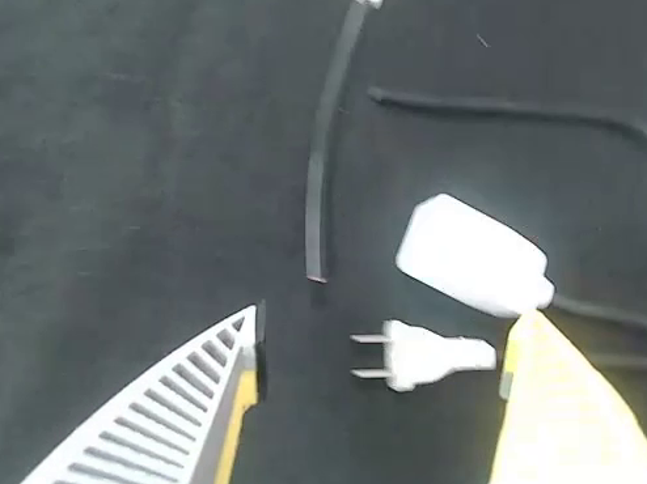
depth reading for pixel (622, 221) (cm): 24
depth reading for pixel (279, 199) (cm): 22
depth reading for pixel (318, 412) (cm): 20
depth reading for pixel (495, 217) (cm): 23
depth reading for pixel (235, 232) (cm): 21
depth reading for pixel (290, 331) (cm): 21
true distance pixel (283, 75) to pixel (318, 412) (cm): 13
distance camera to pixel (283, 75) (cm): 23
